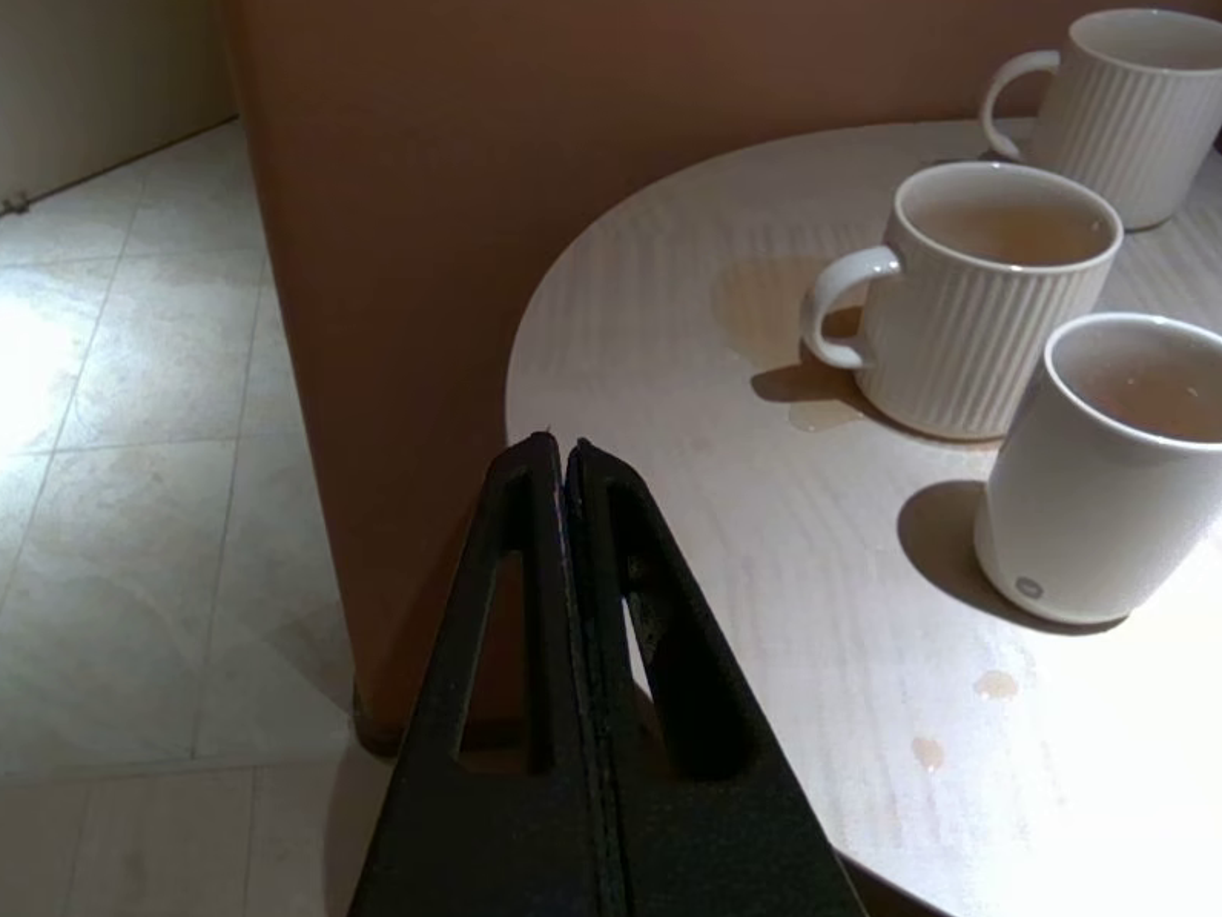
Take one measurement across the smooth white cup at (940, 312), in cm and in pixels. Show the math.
True size ≈ 13.0 cm
Edge pixels: (875, 405), (1039, 171)
Apparent size = √((1039 - 875)² + (405 - 171)²) = 286 px
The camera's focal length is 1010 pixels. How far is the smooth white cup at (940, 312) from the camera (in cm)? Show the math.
Distance = focal length · true size / apparent size = 1010 · 13.0 / 286 = 45.9 cm
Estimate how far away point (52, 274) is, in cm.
199.8
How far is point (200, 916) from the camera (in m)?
1.122
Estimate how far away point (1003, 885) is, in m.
0.327
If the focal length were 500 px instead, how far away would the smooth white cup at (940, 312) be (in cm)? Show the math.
Distance = focal length · true size / apparent size = 500 · 13.0 / 286 = 22.7 cm
